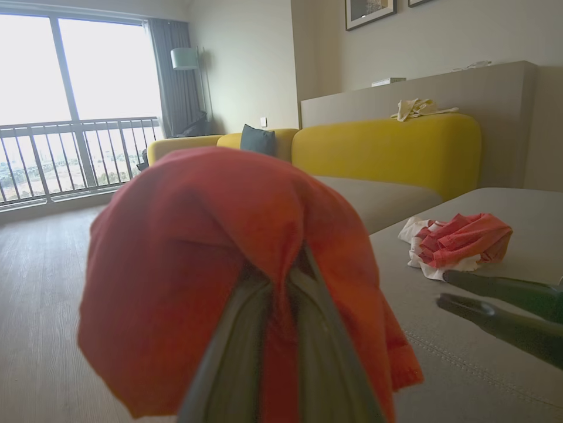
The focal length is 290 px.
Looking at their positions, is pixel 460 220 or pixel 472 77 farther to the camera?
pixel 472 77

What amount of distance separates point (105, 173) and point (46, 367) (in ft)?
8.80

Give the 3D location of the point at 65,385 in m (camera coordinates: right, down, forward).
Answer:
(-0.615, 0.496, 0.814)

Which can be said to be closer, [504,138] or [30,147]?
[504,138]

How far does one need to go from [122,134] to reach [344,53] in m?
2.46

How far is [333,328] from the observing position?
0.07 metres

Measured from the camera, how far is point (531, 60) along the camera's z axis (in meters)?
1.25

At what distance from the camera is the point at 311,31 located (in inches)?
83.39

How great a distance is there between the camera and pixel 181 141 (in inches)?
103.05

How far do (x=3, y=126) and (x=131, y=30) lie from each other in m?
1.57

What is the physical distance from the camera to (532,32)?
122.1 cm

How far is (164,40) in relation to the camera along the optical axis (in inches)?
119.65

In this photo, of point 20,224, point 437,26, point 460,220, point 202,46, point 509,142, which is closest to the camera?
point 460,220

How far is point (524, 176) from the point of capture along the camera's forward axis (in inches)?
52.64

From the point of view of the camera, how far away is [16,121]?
2.59 m

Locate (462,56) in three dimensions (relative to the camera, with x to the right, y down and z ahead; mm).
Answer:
(982, -844, 1482)

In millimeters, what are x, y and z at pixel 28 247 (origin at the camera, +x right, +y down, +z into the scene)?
(-1735, 248, 1953)

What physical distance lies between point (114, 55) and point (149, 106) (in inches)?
23.48

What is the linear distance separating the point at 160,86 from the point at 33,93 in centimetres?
115.3

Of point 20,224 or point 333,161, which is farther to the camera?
point 20,224

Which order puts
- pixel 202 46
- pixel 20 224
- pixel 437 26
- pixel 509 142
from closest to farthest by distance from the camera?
pixel 509 142 → pixel 437 26 → pixel 20 224 → pixel 202 46

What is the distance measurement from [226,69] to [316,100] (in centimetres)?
125.6

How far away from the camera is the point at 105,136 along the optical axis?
303.6 centimetres
